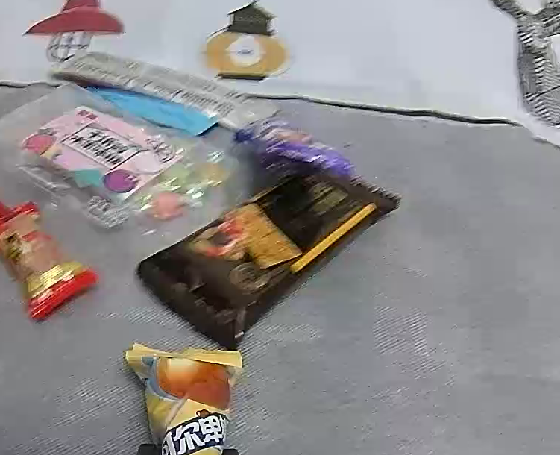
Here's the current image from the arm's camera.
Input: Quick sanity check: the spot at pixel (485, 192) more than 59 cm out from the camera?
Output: No
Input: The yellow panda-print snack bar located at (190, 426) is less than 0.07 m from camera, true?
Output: No
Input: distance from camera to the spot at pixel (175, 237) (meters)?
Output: It's roughly 0.25 m from the lens.
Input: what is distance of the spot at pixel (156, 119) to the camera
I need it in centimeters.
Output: Roughly 33 cm.
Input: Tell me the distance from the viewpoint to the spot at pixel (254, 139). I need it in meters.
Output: Close to 0.27 m.
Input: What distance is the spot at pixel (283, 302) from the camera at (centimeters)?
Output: That's 22 cm.
